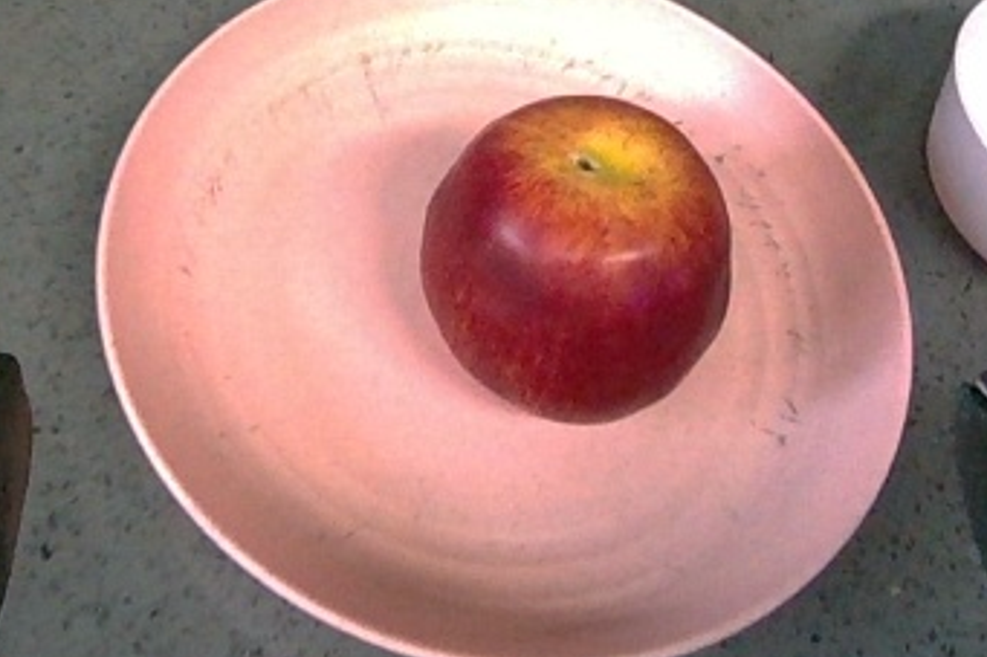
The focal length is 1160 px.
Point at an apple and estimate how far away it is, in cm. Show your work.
Location: (580, 256)
Endpoints: (467, 369), (690, 145)
Apparent size = √((690 − 467)² + (369 − 145)²) = 316 px
Actual size ≈ 8.0 cm
Distance from the camera = focal length × actual size / apparent size = 1160 × 8.0 / 316 = 29.4 cm
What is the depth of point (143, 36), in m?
0.40
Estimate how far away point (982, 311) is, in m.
0.36
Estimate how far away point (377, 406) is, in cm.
31.6
